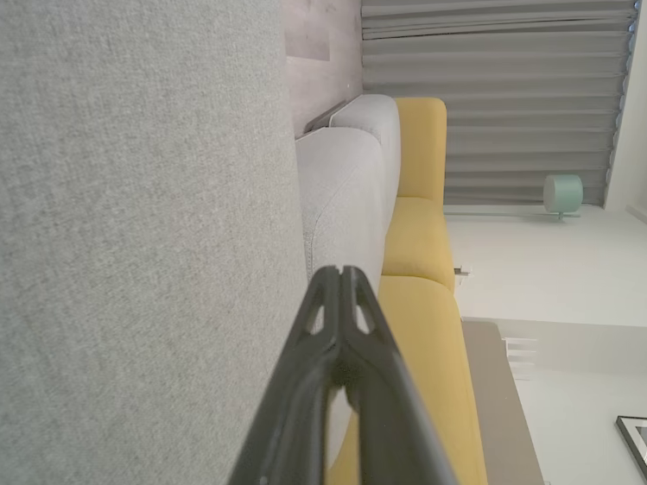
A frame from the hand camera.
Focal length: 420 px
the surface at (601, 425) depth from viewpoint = 168.4 centimeters.
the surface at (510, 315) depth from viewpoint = 202.0 centimeters.
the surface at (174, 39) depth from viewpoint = 18.2 centimeters.
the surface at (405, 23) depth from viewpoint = 326.5 centimeters.
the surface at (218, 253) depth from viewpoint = 22.0 centimeters.
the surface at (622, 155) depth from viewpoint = 327.9 centimeters.
